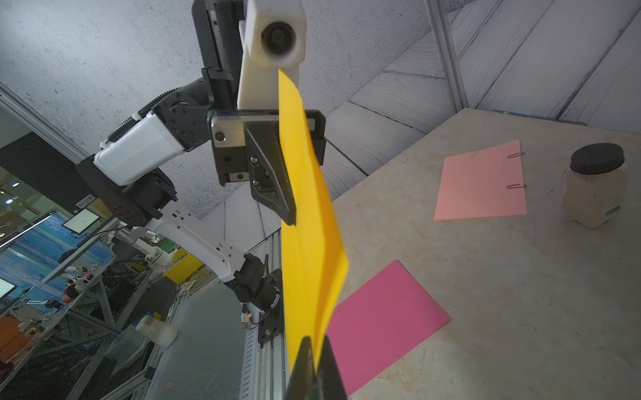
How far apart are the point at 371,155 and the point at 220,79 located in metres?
0.592

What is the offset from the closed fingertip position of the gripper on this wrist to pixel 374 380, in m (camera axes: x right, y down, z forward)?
(0.089, 0.190, 0.249)

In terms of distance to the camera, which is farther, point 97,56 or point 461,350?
point 97,56

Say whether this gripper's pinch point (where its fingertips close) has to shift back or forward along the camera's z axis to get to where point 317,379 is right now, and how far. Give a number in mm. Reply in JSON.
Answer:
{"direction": "back", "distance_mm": 26}

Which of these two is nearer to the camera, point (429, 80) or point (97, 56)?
point (97, 56)

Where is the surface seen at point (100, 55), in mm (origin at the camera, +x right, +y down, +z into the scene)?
(-513, -351, 536)

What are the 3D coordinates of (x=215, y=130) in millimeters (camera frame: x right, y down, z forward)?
(-77, -58, 171)

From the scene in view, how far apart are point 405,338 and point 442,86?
0.679 meters

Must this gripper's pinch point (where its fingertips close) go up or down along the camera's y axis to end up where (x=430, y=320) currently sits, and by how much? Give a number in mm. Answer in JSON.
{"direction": "down", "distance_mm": 108}

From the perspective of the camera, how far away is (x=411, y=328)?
1.192 feet

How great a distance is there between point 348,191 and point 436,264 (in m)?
0.382

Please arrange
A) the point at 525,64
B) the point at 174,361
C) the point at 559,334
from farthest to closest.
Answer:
the point at 174,361, the point at 525,64, the point at 559,334

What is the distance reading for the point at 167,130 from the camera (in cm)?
29.2

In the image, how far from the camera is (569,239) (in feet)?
1.060

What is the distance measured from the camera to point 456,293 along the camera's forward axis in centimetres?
36.0

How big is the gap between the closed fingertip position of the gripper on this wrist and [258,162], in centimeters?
13.5

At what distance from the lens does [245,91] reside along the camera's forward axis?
17.0 cm

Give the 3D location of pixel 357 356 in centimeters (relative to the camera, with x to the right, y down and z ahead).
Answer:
(6.9, 22.8, 38.2)

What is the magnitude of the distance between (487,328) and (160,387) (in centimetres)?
79.5

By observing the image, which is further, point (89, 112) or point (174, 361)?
point (174, 361)

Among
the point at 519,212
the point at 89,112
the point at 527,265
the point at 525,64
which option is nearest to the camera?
the point at 527,265

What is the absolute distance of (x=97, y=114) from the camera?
1.935ft

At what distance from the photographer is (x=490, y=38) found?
527 mm

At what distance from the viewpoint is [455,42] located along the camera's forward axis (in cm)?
61.7

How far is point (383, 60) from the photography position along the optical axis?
0.632 m

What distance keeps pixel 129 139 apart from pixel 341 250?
0.374 metres

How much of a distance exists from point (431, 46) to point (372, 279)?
62.7cm
